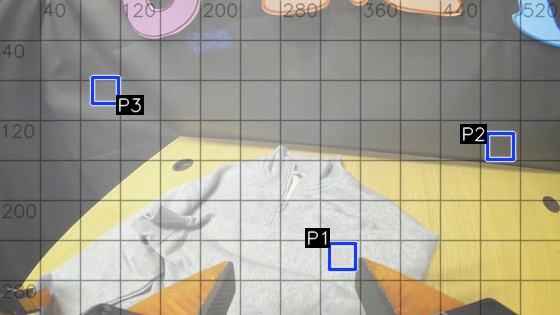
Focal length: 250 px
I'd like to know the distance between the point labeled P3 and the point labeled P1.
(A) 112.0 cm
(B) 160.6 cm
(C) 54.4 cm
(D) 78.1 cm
D
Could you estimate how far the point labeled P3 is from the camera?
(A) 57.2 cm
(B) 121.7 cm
A
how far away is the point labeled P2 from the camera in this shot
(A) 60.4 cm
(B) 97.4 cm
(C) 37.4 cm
C
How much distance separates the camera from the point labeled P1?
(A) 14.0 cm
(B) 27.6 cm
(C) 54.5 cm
B
